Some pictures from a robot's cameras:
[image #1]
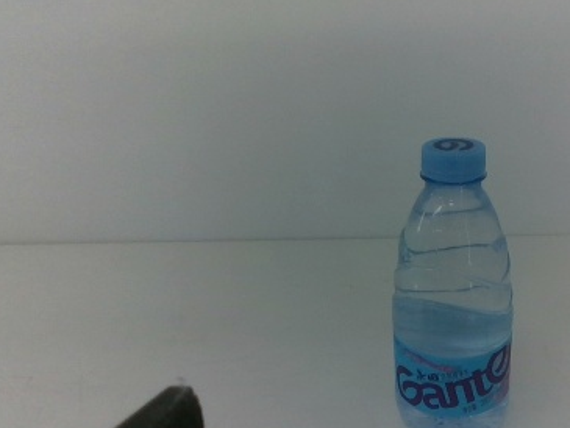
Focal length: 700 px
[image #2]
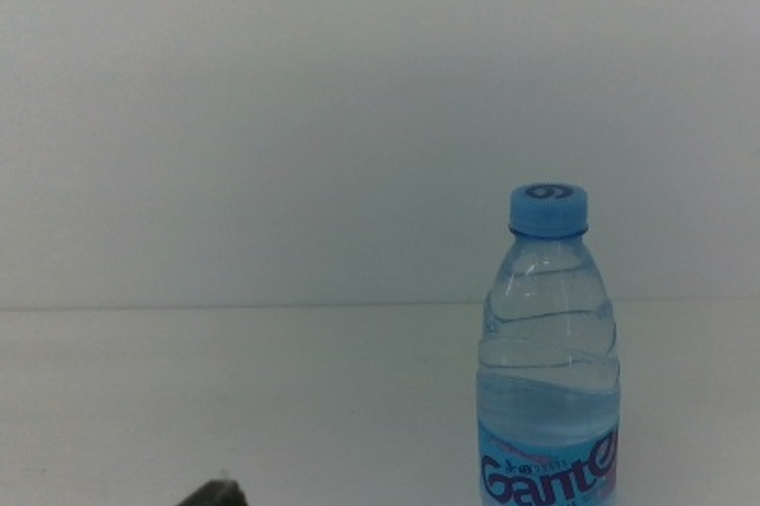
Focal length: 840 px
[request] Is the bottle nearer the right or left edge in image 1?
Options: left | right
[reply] right
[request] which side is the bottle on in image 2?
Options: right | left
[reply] right
